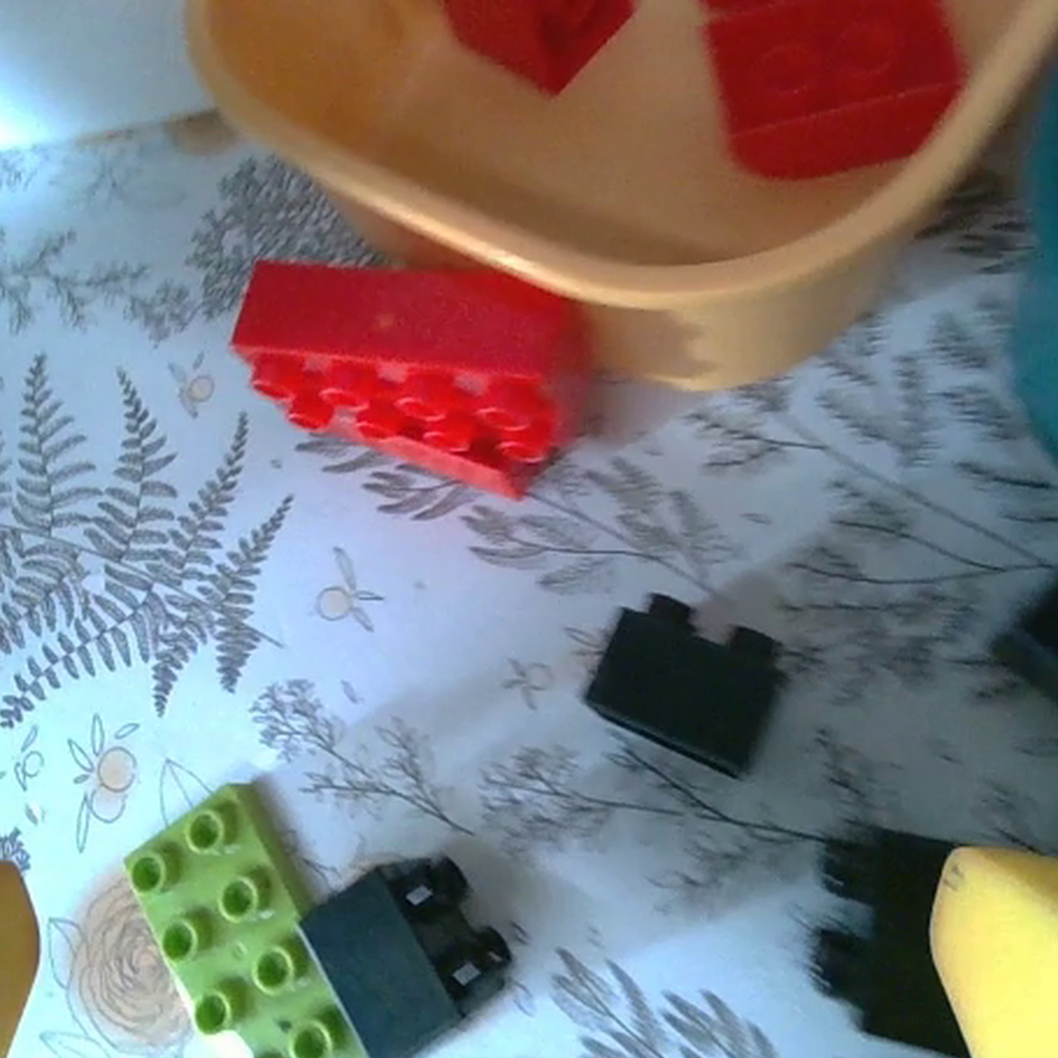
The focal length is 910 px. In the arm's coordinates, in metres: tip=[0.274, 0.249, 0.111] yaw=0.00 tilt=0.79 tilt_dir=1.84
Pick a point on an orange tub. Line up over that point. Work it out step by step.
Orange tub: at (712, 273)
Going straight down, the gripper lands at: (609, 878)
Error right in the picture ≈ 0.031 m
Error up in the picture ≈ 0.090 m
Picture right, in the arm's axes = (cos(yaw), sin(yaw)) = (cos(0.00), sin(0.00)) = (1.000, 0.000)
Picture up, in the arm's axes = (-sin(yaw), cos(yaw)) = (0.000, 1.000)
Move = error right * picture right + error up * picture up = 0.031 * (1.000, 0.000) + 0.090 * (0.000, 1.000) = (0.031, 0.090) m
Goal = tip + move = (0.274, 0.249) + (0.031, 0.090) = (0.305, 0.339) m
Distance to move = sqrt(0.031^2 + 0.090^2) = 0.095 m
Lined up before moving (within 0.02 m)? 0.095 >= 0.02, so no
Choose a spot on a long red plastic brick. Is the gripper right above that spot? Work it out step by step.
Long red plastic brick: at (449, 370)
Going straight down, the gripper lands at: (609, 878)
Error right in the picture ≈ -0.015 m
Error up in the picture ≈ 0.087 m
Picture right, in the arm's axes = (cos(yaw), sin(yaw)) = (cos(0.00), sin(0.00)) = (1.000, 0.000)
Picture up, in the arm's axes = (-sin(yaw), cos(yaw)) = (0.000, 1.000)
Move = error right * picture right + error up * picture up = -0.015 * (1.000, 0.000) + 0.087 * (0.000, 1.000) = (-0.015, 0.087) m
Goal = tip + move = (0.274, 0.249) + (-0.015, 0.087) = (0.259, 0.336) m
Distance to move = sqrt((-0.015)^2 + 0.087^2) = 0.088 m
Lined up (within 0.02 m)? 0.088 >= 0.02, so no
